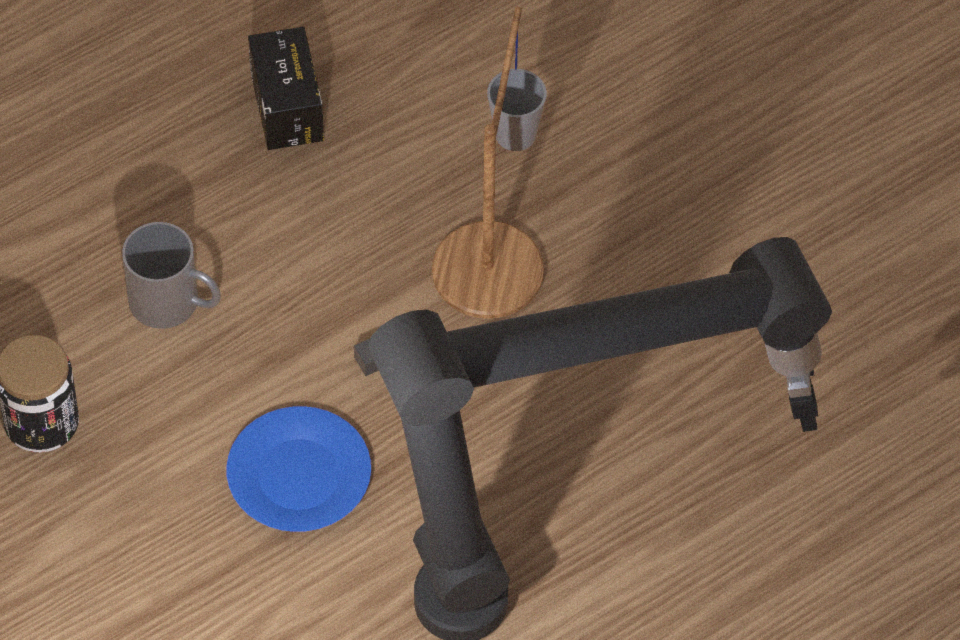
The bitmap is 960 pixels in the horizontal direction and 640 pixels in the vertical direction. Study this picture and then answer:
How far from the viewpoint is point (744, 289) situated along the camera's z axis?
14.042 feet

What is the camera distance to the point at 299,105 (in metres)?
4.855

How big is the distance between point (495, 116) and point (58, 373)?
0.576 meters

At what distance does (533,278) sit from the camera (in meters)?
4.803

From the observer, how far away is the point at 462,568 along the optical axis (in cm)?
445.1

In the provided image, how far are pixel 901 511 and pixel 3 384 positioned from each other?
40.84 inches

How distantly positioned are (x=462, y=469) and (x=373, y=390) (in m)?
0.479

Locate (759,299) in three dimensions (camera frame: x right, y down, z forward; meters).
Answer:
(0.296, -0.022, 4.285)

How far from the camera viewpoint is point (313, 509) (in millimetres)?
4643

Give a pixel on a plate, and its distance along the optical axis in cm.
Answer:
(298,469), 467.3 cm

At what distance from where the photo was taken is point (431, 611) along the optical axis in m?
4.542

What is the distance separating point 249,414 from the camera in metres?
4.717

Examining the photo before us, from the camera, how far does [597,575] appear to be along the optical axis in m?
4.607

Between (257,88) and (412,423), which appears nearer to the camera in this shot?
(412,423)

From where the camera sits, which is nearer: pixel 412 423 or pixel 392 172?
pixel 412 423

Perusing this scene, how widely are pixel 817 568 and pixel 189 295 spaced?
0.802 meters

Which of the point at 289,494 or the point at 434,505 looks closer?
the point at 434,505

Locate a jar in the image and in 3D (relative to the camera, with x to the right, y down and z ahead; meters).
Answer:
(37, 394), at (-0.501, 0.084, 4.580)

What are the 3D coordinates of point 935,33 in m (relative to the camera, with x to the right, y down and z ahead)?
(0.564, -0.355, 5.015)
